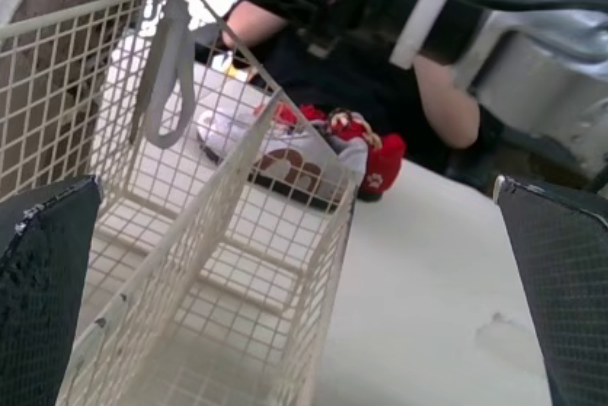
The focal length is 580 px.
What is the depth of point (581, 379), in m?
0.076
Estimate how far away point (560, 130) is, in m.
0.276
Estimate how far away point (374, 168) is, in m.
0.576
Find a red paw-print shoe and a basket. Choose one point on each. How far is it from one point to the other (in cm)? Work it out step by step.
Red paw-print shoe: pixel (346, 124), depth ~ 58.5 cm
Basket: pixel (184, 397), depth ~ 30.4 cm
Difference across the image ~ 20.6 cm
Depth difference = 58.5 - 30.4 = 28.1 cm
Total distance = sqrt(difference across the image**2 + depth difference**2) = sqrt(20.6**2 + 28.1**2) = 34.8 cm
